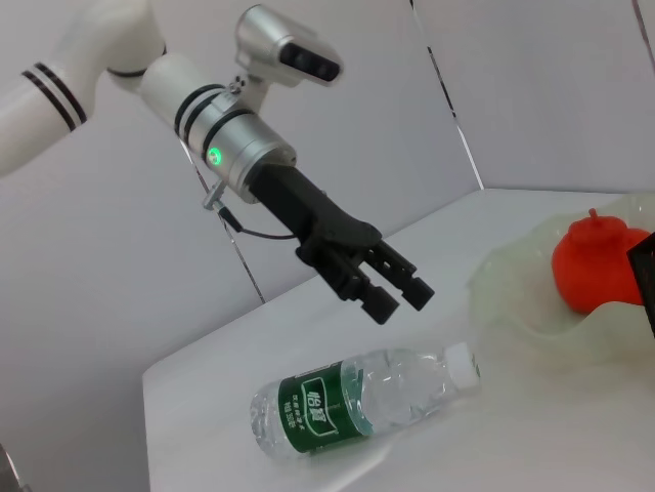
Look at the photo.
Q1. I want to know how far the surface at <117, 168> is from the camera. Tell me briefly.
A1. That's 33.8 in.

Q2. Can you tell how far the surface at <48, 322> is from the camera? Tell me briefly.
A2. About 33.7 in from the camera.

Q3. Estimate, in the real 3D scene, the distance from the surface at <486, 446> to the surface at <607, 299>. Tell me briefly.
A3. Roughly 6.3 in in a straight line.

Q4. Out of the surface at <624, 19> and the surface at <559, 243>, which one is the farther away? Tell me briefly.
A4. The surface at <624, 19> sits farther back.

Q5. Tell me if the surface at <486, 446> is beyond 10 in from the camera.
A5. Yes

